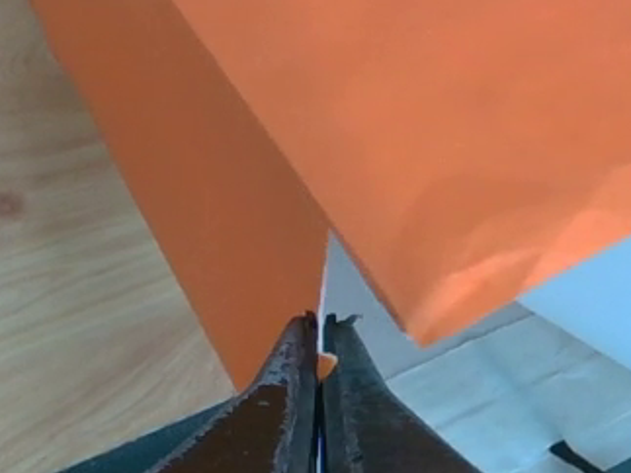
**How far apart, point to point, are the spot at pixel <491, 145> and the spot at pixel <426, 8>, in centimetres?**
3.3 cm or so.

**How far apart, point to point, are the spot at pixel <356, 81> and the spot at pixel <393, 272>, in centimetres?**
3.9 cm or so.

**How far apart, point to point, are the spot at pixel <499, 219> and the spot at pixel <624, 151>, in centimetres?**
2.3 cm or so.

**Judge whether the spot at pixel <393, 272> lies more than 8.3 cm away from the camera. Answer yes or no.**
yes

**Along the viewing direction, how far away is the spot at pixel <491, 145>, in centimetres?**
The depth is 12.5 cm.

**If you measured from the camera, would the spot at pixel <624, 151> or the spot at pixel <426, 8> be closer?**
The spot at pixel <624, 151> is closer to the camera.

